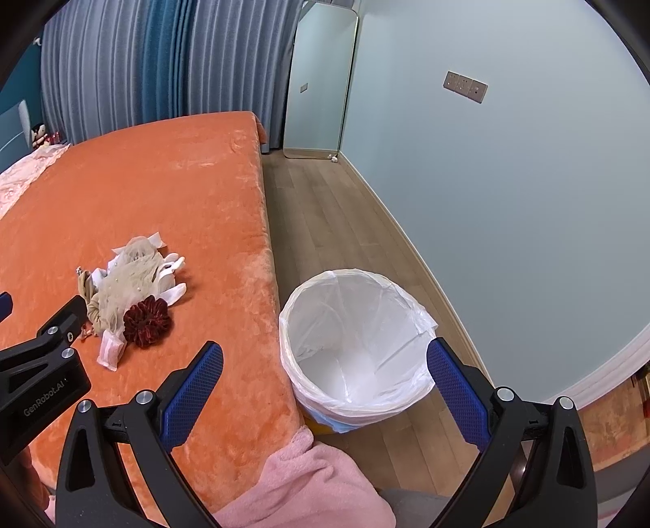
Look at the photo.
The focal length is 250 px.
est. distance the surface at (395, 390) to the surface at (222, 471):
28.0 cm.
depth to the surface at (492, 238):
79.0 cm.
the surface at (222, 471) observed depth:
21.3 cm.
the surface at (378, 249) → the surface at (168, 372) length:
116.4 cm.
the surface at (395, 390) distance to camera:
36.0 cm.
